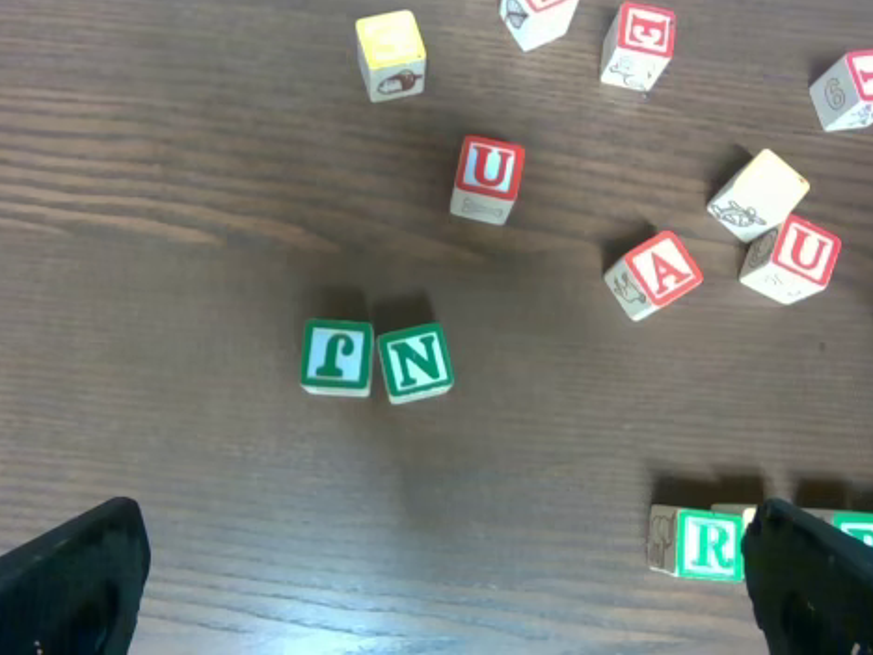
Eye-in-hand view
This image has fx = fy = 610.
Where the green-lettered cube seen at (337, 341) currently is, that's where the yellow block seen at (388, 32) should go; what's the move in the camera's left/right, up/down and forward/back directions? (in cm)
Answer: 2 cm to the left / 15 cm down / 4 cm back
Determine if the red-lettered cube seen at (652, 276) sits right or left of the yellow block seen at (388, 32) in the picture.
Answer: right
To drag the yellow block seen at (388, 32) across to the red-lettered cube seen at (652, 276), does it go up or down in the image?
Answer: down
